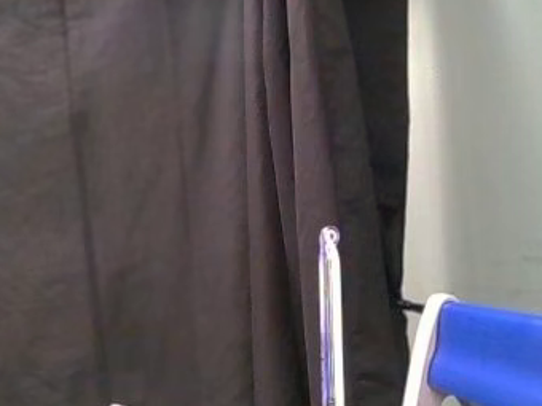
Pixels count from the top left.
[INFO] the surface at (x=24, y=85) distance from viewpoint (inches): 47.1
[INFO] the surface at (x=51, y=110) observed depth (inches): 47.0
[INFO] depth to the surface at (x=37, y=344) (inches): 46.4
